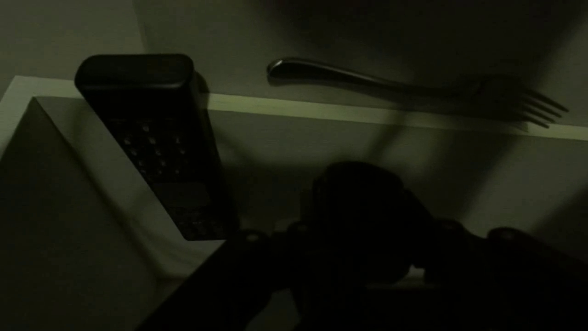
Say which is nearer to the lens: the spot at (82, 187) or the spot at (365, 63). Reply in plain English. Looking at the spot at (82, 187) and the spot at (365, 63), what sits nearer the lens is the spot at (365, 63).
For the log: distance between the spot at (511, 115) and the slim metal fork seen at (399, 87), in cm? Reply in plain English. Taking depth into account, the spot at (511, 115) and the slim metal fork seen at (399, 87) are 8.9cm apart.
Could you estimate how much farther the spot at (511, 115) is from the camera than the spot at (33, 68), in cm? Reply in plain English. The range offset of the spot at (511, 115) beyond the spot at (33, 68) is 4.4cm.
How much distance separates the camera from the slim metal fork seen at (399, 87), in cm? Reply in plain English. Along the camera's viewing axis, the slim metal fork seen at (399, 87) is 19.7cm out.
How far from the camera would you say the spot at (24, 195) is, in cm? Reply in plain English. The camera is separated from the spot at (24, 195) by 17.7cm.
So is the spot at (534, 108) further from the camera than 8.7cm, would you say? Yes
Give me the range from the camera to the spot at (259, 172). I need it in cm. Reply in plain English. The camera is separated from the spot at (259, 172) by 25.2cm.
